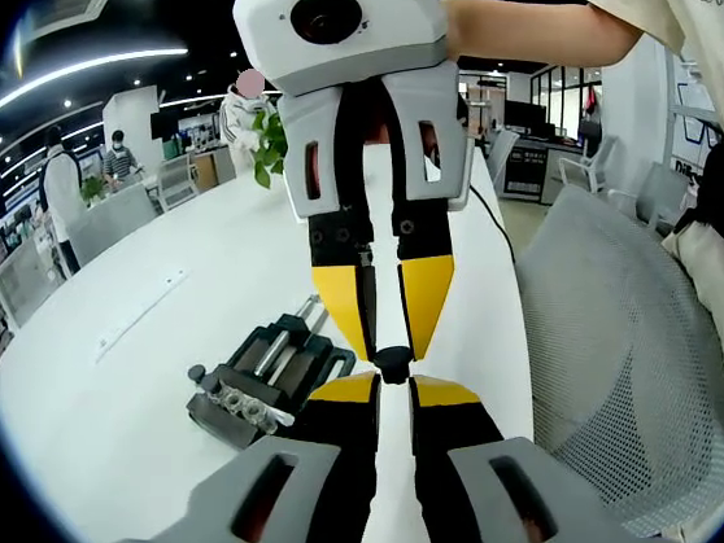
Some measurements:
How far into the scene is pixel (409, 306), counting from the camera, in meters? About 0.108 m.
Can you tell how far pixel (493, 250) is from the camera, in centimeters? About 45.0 cm.
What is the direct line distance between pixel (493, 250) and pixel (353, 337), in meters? About 0.413 m.
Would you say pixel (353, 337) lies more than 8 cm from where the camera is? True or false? True.
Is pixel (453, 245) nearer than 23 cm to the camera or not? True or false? False.
